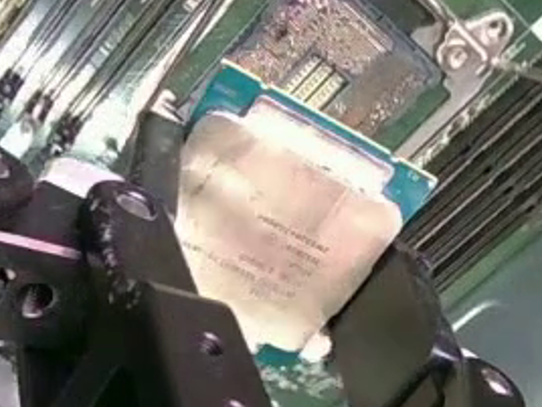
How much extra distance from the camera does the cpu at x=284, y=213 have compared with the spot at pixel x=1, y=310?
(1) 23 mm
(2) 44 mm

(2)

Please give distance of the cpu at x=284, y=213 from the spot at pixel x=1, y=310.
(1) 60 mm
(2) 176 mm
(3) 102 mm
(4) 302 mm

(1)

Quick one: depth of the spot at pixel x=431, y=49?
(1) 466 mm
(2) 933 mm
(3) 232 mm

(3)

Find the distance between the spot at pixel x=484, y=327 and the camera.
(1) 472 mm
(2) 262 mm
(3) 81 mm
(4) 146 mm

(2)

What's the distance from my viewpoint to the spot at pixel x=373, y=367?
(1) 142 mm
(2) 79 mm

(1)

